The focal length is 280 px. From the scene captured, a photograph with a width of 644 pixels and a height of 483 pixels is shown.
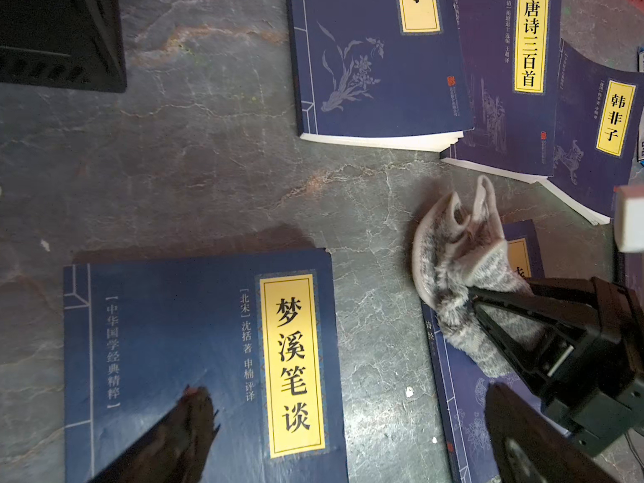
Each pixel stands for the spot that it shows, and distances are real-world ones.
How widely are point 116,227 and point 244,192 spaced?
0.222 feet

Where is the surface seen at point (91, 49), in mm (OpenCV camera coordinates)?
(-100, -79, 133)

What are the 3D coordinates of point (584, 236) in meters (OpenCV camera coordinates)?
(0.320, -0.006, 0.312)

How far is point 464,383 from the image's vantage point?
0.713 feet

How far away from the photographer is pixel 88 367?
14.4 cm

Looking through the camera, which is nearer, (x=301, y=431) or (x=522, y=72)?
(x=301, y=431)

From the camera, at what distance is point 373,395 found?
0.200 meters

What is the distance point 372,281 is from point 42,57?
0.667ft

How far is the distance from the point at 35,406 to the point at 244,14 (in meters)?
0.233

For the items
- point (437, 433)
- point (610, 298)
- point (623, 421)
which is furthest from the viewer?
point (437, 433)

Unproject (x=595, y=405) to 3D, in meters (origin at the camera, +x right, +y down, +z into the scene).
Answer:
(0.157, 0.088, 0.147)

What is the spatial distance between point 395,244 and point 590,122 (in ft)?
1.051

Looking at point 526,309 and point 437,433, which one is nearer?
point 526,309

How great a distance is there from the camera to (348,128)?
198 mm

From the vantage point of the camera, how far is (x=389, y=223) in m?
0.218

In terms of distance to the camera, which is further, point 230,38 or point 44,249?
point 230,38

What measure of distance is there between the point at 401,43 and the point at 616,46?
1.486 ft

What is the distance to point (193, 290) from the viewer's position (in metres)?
0.159

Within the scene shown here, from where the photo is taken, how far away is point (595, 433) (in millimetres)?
153

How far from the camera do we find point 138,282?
6.01 inches

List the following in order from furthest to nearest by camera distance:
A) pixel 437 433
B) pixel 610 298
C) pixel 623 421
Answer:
1. pixel 437 433
2. pixel 610 298
3. pixel 623 421

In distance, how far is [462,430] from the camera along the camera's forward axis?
213mm

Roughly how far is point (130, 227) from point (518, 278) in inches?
9.76
